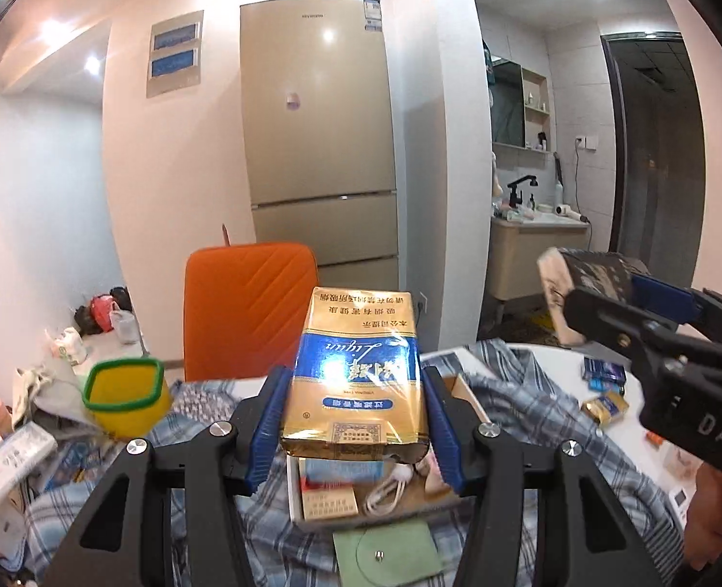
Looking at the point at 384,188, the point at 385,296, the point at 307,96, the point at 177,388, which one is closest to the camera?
the point at 385,296

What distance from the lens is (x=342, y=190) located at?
978 mm

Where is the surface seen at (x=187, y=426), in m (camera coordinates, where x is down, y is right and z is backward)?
(0.182, -0.236, -0.327)

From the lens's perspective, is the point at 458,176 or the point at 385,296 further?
the point at 458,176

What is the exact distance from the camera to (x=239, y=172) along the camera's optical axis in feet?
4.28

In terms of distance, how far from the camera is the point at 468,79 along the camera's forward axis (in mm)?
966

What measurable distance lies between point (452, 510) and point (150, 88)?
1.91 metres

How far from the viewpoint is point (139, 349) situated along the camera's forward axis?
1.76 meters

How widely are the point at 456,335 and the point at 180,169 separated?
1652 mm

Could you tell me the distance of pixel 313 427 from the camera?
96mm

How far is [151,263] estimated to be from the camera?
134.7 centimetres

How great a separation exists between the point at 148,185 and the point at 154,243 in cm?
32.5

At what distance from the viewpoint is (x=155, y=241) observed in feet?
4.30

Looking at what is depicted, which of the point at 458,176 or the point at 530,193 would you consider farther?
the point at 530,193

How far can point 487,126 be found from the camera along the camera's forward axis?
3.498 ft

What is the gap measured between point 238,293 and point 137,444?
62.1cm

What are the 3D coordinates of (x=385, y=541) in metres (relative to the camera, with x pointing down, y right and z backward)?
(0.236, 0.026, -0.209)

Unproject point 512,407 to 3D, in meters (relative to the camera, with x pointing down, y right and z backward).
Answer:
(0.158, 0.211, -0.354)

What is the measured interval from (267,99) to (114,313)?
2082mm

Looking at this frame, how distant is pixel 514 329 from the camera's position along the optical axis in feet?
6.25

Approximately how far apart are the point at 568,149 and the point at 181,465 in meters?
2.35

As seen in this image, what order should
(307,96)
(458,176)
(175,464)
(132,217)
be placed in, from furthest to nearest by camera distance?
1. (132,217)
2. (458,176)
3. (307,96)
4. (175,464)

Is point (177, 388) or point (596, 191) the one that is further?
point (596, 191)
